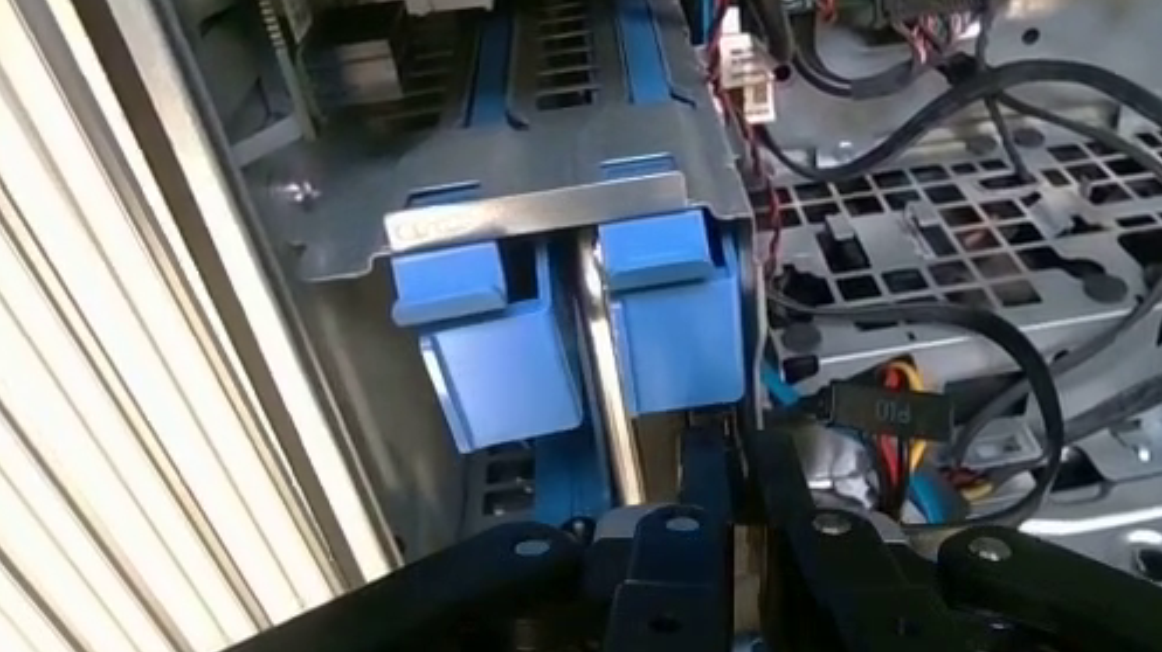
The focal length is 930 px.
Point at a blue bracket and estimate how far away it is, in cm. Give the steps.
Position in the image: (503, 372)
Endpoints: (423, 357), (559, 325)
Apparent size = √((559 - 423)² + (357 - 325)²) = 140 px
Physical size ≈ 2.2 cm
Distance from the camera = focal length · physical size / apparent size = 930 · 2.2 / 140 = 14.6 cm
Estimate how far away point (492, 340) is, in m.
0.147
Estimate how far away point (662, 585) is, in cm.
9.3
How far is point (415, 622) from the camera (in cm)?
9.2
